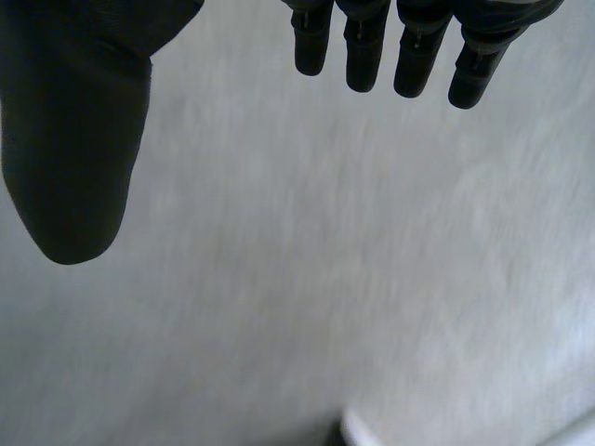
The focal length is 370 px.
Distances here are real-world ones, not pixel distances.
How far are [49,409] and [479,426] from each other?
1.446 m

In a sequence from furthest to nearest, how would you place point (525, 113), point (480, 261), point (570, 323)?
1. point (570, 323)
2. point (480, 261)
3. point (525, 113)

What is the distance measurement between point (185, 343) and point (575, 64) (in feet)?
3.331

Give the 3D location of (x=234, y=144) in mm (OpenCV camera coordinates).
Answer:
(-102, -130, 629)

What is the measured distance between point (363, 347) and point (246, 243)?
47.5 centimetres

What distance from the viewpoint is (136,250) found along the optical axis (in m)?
0.663

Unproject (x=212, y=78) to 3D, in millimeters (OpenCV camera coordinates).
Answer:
(-128, -221, 571)

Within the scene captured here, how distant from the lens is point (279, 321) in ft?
2.759

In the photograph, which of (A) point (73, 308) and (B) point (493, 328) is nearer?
(A) point (73, 308)

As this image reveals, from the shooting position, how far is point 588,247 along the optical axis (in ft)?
3.519

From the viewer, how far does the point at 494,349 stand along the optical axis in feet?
3.864

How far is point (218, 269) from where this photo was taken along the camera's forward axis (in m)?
0.732

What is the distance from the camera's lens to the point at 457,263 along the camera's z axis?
36.54 inches

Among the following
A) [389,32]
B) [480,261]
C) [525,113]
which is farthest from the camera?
[480,261]

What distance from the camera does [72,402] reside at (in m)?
0.777

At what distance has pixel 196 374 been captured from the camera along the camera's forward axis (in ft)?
2.767

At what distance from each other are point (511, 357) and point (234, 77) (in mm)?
1266

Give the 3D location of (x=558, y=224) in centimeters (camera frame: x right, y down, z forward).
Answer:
(71.4, 1.2, 98.1)

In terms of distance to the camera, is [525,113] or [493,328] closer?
[525,113]

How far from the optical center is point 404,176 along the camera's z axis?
761 millimetres

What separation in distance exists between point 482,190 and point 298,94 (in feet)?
1.656

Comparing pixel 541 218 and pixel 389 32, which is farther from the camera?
pixel 541 218

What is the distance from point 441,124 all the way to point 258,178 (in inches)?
15.04
